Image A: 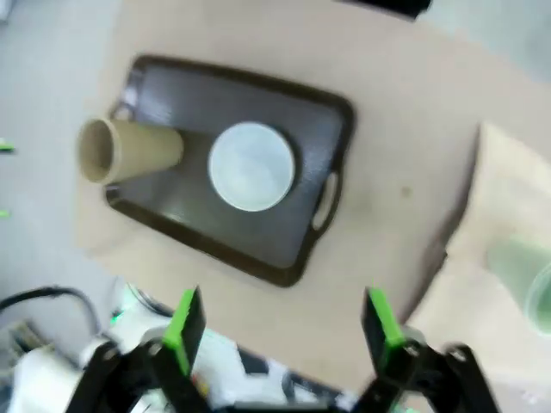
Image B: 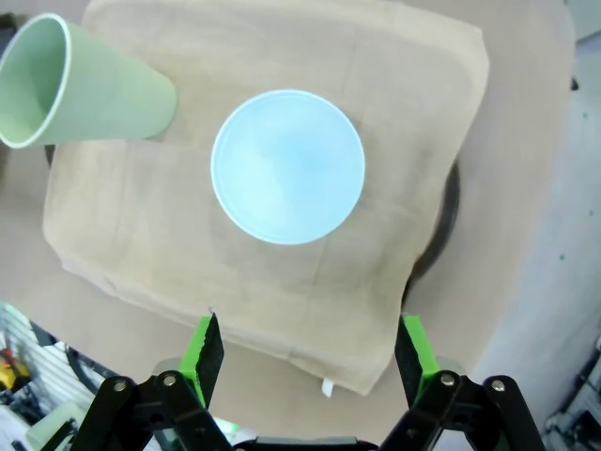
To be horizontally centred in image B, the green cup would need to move right.
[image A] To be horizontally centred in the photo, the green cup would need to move left.
